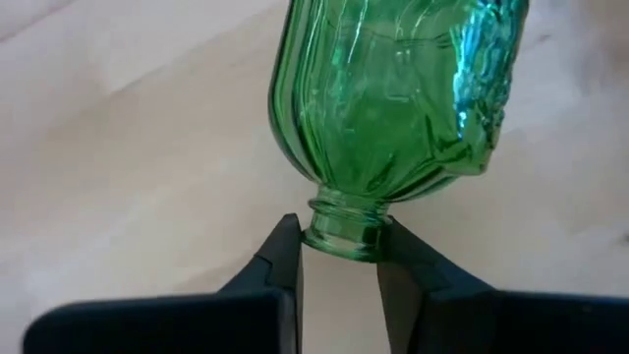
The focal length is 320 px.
> So how far away from us is the spot at (x=20, y=133) in this picture? Round it.
16cm.
> Need depth of the spot at (x=109, y=165) from the camera. Round it.
Roughly 16cm from the viewpoint.
> How far does the spot at (x=153, y=146) lie from the point of view of this shot? Round it.
Approximately 16cm.
> how far the spot at (x=292, y=255) from the spot at (x=568, y=23)
Round it.
That's roughly 16cm.
> Quick sanity check: the spot at (x=292, y=255) more than 20cm out from the camera? (Y/N)
N
